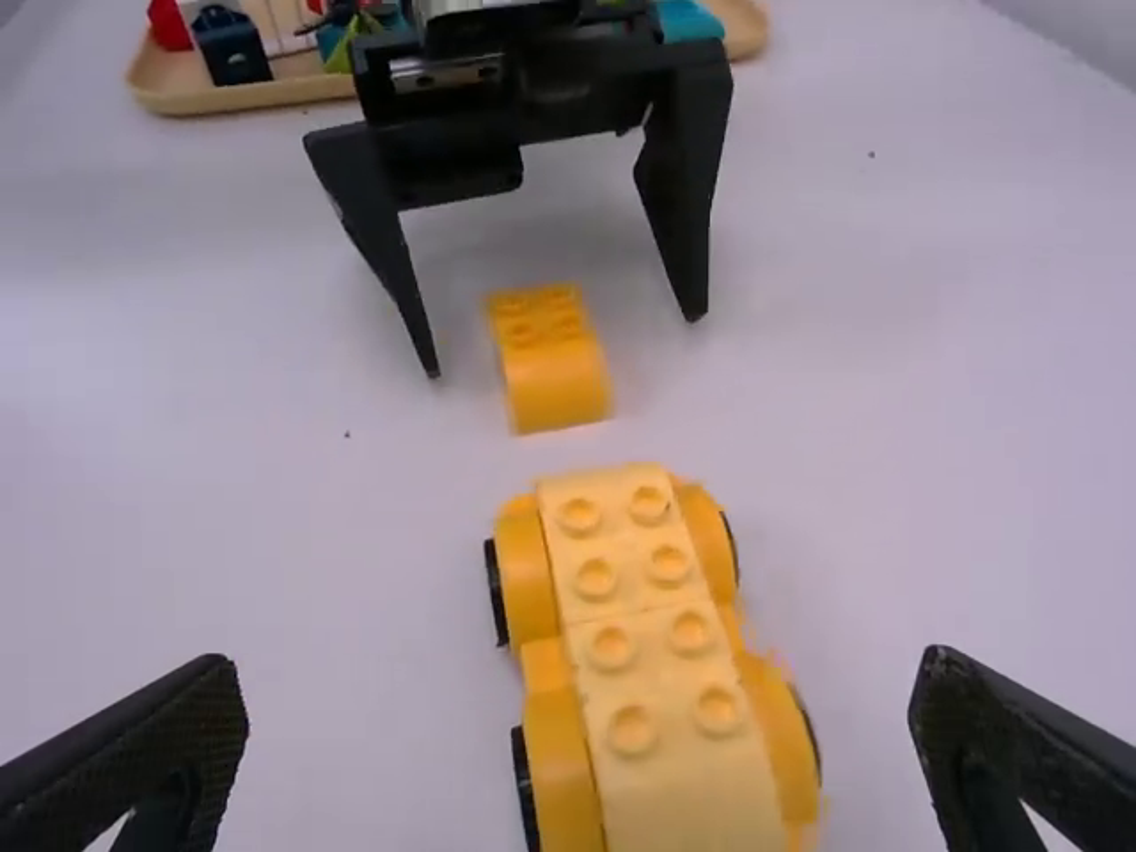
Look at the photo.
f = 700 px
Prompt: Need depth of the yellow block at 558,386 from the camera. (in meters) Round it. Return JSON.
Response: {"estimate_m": 0.22}

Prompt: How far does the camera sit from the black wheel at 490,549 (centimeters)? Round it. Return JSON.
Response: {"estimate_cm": 17}

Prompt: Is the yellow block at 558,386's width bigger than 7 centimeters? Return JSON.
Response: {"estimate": false}

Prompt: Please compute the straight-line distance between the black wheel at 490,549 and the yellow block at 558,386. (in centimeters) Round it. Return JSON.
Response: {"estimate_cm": 7}

